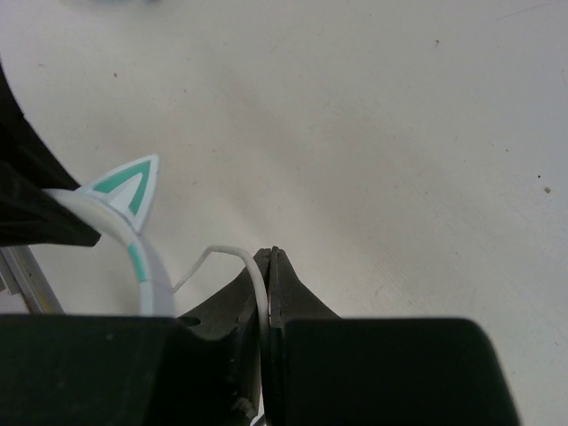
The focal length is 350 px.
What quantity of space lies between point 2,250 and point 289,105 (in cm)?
39.8

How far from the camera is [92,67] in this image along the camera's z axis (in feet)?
1.57

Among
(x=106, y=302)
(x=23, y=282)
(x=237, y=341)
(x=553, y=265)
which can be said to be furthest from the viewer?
(x=23, y=282)

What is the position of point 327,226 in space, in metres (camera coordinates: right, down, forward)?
(0.047, 0.014, 0.376)

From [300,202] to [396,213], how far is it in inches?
4.01

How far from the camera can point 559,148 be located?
14.27 inches

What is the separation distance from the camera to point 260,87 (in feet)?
1.42

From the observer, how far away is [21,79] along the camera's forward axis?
0.49 meters

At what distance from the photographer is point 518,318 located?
32.7cm

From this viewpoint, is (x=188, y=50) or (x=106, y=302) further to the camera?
(x=188, y=50)

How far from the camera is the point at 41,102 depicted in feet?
1.56

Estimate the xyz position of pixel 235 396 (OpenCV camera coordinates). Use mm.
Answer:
(-8, 31, 60)

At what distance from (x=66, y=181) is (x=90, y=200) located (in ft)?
0.10

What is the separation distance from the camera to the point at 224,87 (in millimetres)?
440

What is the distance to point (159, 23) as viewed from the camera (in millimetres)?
482

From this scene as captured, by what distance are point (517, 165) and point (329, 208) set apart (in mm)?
201

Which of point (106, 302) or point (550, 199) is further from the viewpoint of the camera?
point (106, 302)
